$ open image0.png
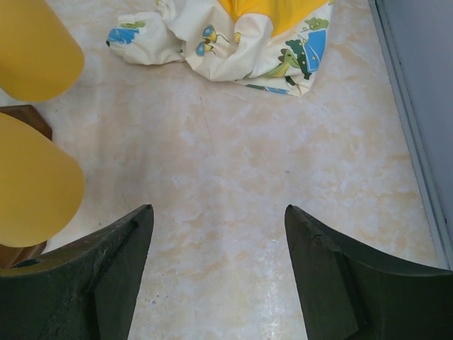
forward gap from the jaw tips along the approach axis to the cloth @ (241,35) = 252 millimeters
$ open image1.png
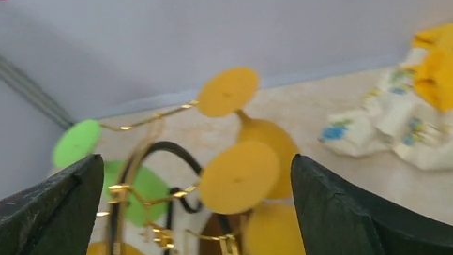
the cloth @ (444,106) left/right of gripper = right
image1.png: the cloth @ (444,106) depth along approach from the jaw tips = 215 millimeters
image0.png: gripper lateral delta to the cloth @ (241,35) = right by 22 millimeters
